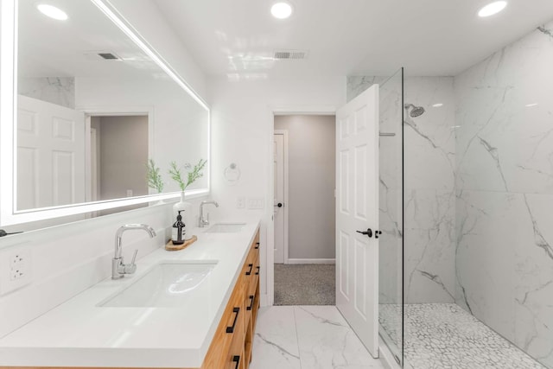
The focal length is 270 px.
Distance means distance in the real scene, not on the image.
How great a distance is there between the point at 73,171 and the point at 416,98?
2.95 metres

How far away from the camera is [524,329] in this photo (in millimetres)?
2016

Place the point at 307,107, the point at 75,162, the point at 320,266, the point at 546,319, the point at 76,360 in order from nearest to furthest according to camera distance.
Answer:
1. the point at 76,360
2. the point at 75,162
3. the point at 546,319
4. the point at 307,107
5. the point at 320,266

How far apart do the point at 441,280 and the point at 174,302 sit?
2726mm

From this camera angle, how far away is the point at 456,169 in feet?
9.00

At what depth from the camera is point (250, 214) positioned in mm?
2789

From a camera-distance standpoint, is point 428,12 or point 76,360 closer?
point 76,360

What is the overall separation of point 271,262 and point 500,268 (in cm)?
202

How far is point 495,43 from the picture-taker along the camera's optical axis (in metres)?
2.15

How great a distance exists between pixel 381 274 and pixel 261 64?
206 cm

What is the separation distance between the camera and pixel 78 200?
1052 millimetres

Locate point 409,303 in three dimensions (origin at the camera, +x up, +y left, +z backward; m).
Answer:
(-1.23, -1.37, -2.75)

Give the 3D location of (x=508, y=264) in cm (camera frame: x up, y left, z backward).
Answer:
(-66, -190, -218)

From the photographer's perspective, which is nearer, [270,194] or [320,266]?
[270,194]

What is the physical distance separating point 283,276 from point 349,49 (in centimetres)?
278

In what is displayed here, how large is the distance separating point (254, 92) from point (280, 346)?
7.76 ft

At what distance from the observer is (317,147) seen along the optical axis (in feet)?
13.5

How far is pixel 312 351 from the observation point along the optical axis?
2047 millimetres

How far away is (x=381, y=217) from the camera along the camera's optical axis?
1.95 meters

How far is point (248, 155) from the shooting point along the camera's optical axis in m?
2.80

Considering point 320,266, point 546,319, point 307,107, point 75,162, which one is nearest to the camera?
point 75,162

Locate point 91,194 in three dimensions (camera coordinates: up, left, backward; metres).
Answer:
(-0.04, 0.78, -1.13)

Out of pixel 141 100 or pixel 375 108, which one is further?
pixel 375 108
